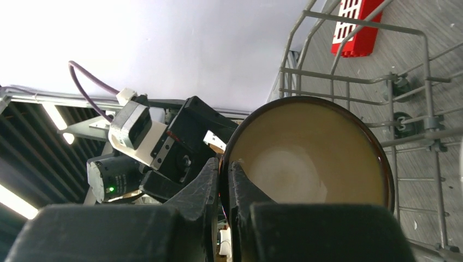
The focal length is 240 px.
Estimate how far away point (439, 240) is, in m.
0.229
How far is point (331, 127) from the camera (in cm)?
17.1
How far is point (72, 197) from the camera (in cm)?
352.4
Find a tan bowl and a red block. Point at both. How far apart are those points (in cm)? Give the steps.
Tan bowl: at (306, 148), depth ≈ 17.9 cm
Red block: at (361, 46), depth ≈ 34.0 cm
Offset in the image plane ≈ 19.3 cm
Depth offset = 34.0 - 17.9 = 16.1 cm
Straight-line distance = sqrt(offset in the image plane^2 + depth offset^2) = sqrt(19.3^2 + 16.1^2) = 25.1 cm
